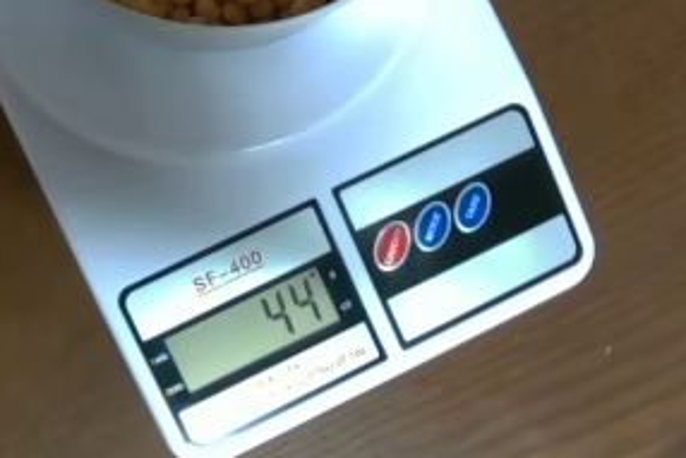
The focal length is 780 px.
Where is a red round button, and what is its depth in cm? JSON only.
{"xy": [392, 243], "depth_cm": 24.4}
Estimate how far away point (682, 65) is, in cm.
27.3
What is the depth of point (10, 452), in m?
0.25
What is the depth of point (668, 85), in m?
0.27
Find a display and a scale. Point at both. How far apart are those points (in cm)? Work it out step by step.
Display: at (269, 320), depth ≈ 24.0 cm
Scale: at (308, 185), depth ≈ 23.9 cm
Offset across the image ≈ 4.3 cm
Depth offset = 24.0 - 23.9 = 0.1 cm
Distance = √(offset across the image² + depth offset²) = √(4.3² + 0.1²) = 4.3 cm
